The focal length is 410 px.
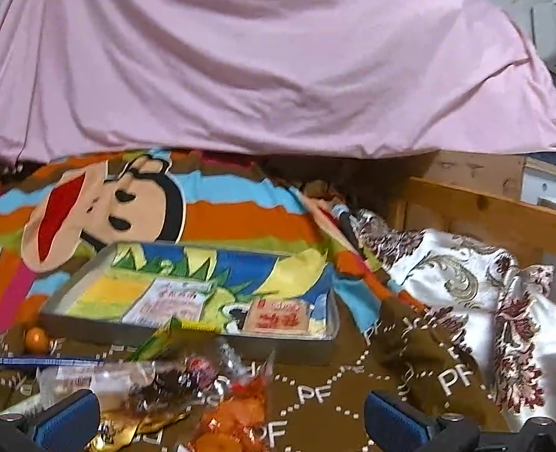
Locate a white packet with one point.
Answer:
(166,307)

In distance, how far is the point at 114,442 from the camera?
0.258 metres

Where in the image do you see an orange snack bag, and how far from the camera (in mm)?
(235, 432), 272 mm

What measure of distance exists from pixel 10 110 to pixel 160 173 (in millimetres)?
487

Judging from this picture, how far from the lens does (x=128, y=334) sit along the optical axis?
413 mm

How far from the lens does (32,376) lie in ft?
1.074

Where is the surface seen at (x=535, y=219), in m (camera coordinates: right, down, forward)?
(0.344, -0.023, 0.471)

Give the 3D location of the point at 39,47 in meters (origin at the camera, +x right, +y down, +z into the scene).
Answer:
(-0.638, -0.534, 0.935)

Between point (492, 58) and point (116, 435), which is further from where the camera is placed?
point (492, 58)

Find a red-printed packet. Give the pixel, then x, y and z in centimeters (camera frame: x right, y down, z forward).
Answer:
(279, 320), at (0.2, 10.6, 45.8)

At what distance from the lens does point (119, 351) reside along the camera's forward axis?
411 mm

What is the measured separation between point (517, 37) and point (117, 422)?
1.138 m

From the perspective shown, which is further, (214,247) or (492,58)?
(492,58)

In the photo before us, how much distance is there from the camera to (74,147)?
0.886 metres

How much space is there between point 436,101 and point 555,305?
0.571m

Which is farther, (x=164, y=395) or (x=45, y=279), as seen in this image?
(x=45, y=279)

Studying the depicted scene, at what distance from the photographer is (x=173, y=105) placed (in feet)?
2.914

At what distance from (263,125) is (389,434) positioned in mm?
805

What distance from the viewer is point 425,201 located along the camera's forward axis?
0.786 metres

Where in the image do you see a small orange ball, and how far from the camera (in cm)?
(36,337), 38.6 cm

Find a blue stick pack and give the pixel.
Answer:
(46,362)

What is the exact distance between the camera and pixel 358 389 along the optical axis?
0.354m

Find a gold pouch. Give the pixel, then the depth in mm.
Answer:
(123, 429), 272 mm
